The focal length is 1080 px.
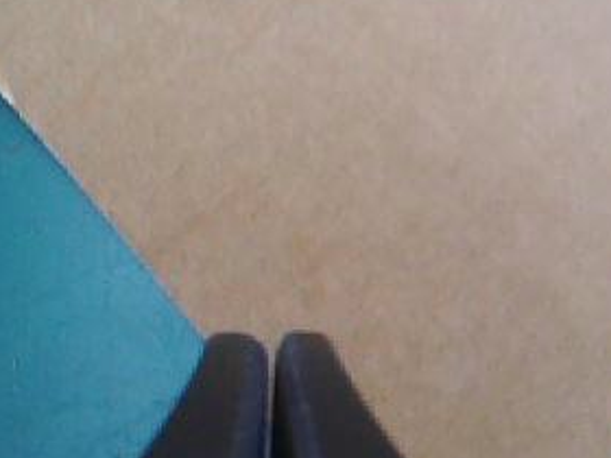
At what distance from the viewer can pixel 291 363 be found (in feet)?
0.37

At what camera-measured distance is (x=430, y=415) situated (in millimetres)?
308

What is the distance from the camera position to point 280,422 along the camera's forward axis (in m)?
0.10

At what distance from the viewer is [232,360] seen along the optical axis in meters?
0.11

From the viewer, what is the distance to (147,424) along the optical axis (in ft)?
0.99
